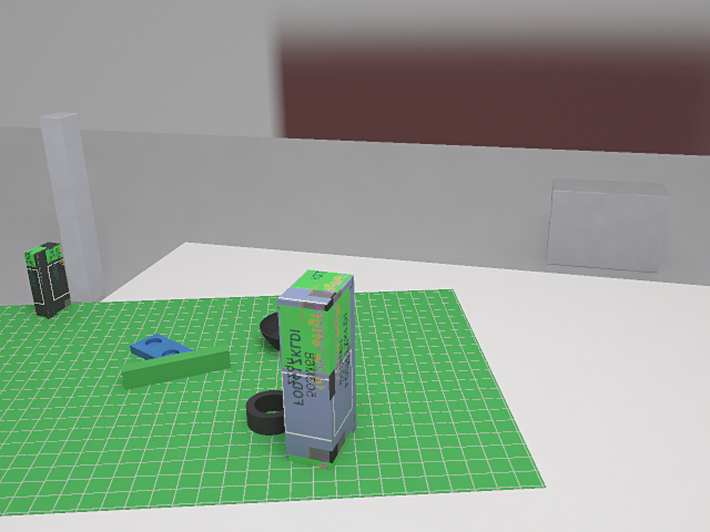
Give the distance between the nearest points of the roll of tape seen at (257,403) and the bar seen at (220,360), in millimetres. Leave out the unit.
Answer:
91
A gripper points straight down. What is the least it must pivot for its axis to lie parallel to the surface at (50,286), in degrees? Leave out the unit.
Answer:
0
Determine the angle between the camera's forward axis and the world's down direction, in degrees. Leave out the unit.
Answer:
68
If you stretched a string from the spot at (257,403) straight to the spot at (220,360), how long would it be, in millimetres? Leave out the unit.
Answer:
103
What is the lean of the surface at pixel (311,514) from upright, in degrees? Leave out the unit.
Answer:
90
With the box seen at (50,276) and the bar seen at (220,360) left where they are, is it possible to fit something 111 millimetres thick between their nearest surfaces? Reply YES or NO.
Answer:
YES
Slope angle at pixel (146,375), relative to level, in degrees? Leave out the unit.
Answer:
90
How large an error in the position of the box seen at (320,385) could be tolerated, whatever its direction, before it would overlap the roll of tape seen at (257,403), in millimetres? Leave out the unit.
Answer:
14
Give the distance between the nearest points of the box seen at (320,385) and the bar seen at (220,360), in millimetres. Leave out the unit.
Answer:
140
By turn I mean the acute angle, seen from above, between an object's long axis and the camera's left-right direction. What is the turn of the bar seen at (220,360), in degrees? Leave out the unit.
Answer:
23
